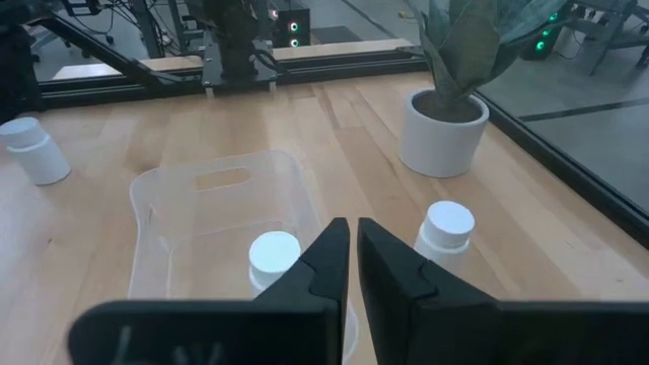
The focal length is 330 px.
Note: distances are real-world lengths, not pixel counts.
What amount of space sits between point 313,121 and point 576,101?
2.987 meters

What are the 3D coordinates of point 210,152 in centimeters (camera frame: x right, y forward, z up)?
(-14.9, 43.3, 4.0)

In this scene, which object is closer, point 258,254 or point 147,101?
point 258,254

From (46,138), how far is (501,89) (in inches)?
122.59

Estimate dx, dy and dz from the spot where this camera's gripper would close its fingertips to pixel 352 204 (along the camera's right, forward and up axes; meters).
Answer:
(0.021, 0.251, -0.005)

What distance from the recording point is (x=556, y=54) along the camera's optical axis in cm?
339.1

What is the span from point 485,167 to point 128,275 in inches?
16.02

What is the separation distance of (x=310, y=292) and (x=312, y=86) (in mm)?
561

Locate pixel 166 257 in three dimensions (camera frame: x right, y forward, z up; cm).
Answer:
(-14.6, 30.4, -6.9)

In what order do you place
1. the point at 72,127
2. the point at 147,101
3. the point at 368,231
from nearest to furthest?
the point at 368,231
the point at 72,127
the point at 147,101

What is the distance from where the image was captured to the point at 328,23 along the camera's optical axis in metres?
3.309

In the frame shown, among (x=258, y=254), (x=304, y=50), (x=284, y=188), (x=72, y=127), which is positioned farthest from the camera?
(x=304, y=50)

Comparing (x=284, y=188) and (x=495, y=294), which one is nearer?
(x=495, y=294)

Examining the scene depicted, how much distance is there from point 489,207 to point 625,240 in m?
0.126

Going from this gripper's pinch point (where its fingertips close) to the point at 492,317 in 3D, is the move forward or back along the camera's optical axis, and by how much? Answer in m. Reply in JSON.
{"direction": "back", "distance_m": 0.072}

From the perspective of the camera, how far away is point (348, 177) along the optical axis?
15.55 inches

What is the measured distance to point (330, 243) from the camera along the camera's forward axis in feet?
0.275

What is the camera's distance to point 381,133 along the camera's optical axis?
1.543 feet

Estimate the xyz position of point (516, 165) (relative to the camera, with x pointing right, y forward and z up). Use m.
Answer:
(0.243, 0.412, 0.021)

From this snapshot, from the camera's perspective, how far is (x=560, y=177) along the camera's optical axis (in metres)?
0.390

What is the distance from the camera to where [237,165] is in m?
0.299

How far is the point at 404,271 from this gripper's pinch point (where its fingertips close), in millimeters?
40

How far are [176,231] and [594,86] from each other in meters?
3.622

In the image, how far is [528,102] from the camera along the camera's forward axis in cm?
259.3

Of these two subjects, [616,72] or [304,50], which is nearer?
[304,50]

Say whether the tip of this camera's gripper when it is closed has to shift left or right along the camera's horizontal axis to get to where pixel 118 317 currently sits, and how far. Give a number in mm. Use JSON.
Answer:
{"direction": "left", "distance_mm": 32}

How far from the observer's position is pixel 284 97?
1.814 feet
